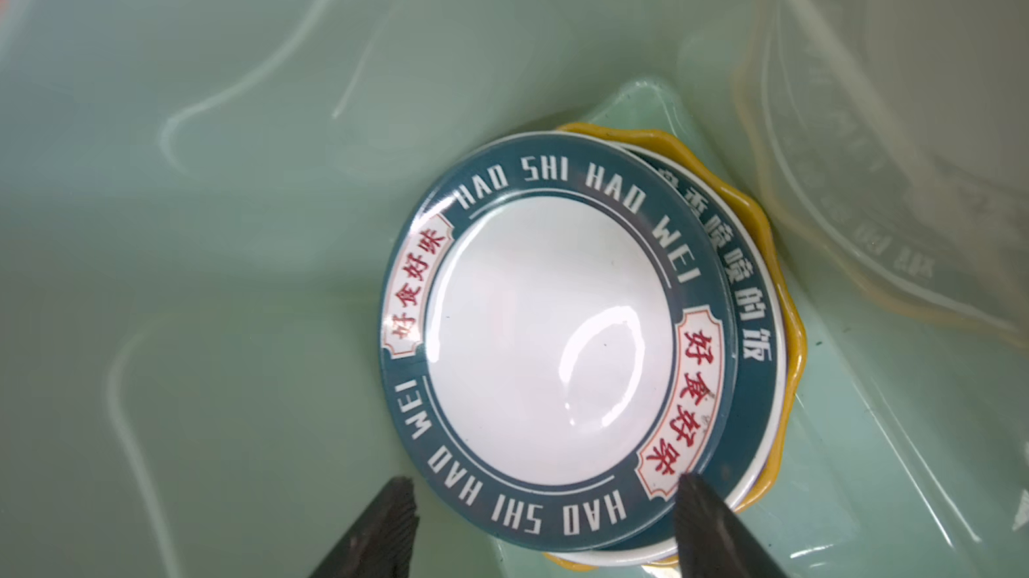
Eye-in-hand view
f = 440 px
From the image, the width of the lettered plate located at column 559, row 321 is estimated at 7.0 in.
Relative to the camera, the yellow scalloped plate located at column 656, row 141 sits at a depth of 8.3 in.
